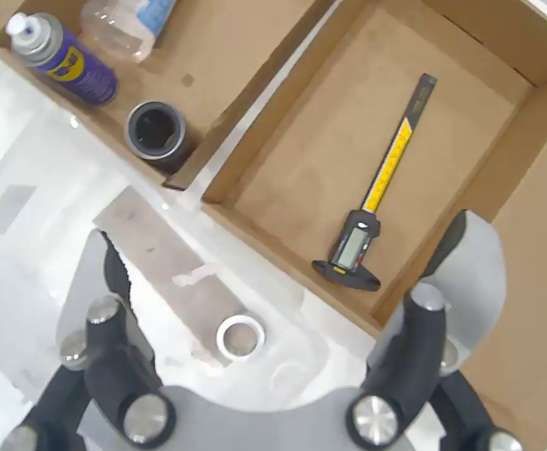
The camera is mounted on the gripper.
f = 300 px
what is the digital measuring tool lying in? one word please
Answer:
box
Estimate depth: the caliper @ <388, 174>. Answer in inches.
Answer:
12.2 inches
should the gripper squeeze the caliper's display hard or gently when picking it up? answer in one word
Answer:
gently
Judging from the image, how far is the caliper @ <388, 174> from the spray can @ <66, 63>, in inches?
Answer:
12.3 inches
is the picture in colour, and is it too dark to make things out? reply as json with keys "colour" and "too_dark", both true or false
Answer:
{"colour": true, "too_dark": false}
